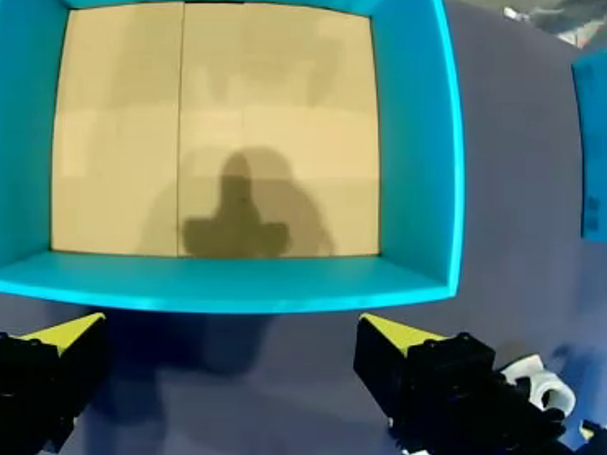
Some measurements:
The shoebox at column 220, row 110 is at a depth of 32.4 cm.
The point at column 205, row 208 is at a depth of 33.1 cm.
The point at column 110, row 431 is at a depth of 33.7 cm.
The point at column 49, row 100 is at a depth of 27.2 cm.
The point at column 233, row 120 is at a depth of 32.7 cm.
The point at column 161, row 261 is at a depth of 30.7 cm.
